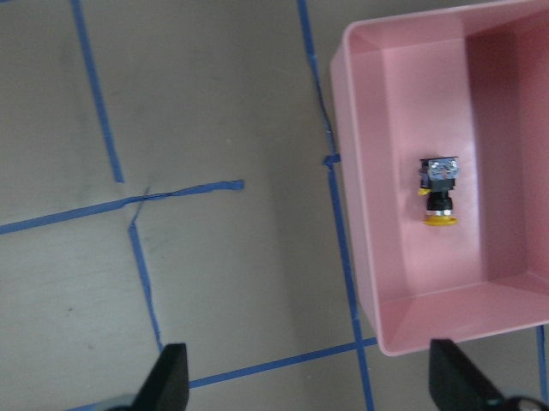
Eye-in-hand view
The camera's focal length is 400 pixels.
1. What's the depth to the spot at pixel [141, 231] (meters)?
It's 0.45 m away.
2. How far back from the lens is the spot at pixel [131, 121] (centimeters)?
Somewhere near 44 cm.
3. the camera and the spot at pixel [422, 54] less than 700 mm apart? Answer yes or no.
yes
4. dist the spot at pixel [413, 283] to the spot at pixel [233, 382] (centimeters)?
Around 25 cm, point to point.
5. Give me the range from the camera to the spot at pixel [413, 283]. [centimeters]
Depth: 49 cm.
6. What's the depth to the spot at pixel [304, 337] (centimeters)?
Looks like 49 cm.
